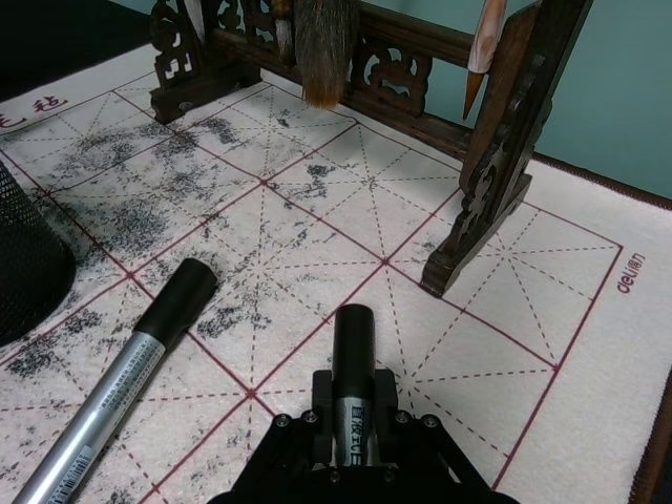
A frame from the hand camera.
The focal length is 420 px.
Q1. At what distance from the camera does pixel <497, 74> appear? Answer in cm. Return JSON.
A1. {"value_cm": 17.3}

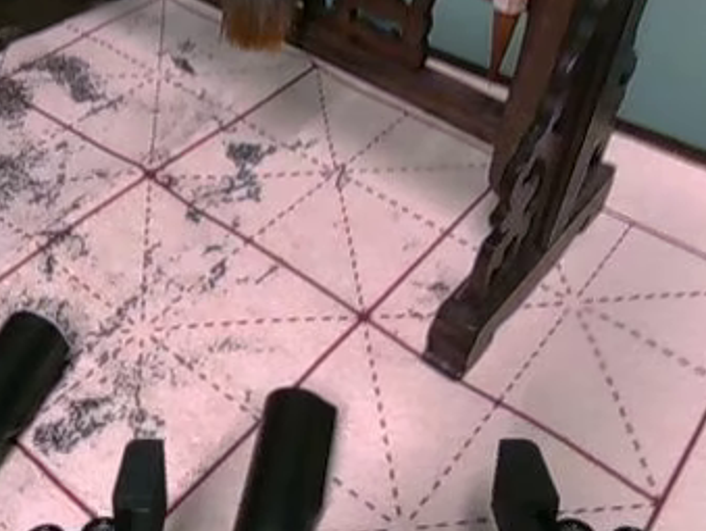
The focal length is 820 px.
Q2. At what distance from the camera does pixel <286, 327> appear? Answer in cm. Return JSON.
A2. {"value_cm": 26.1}

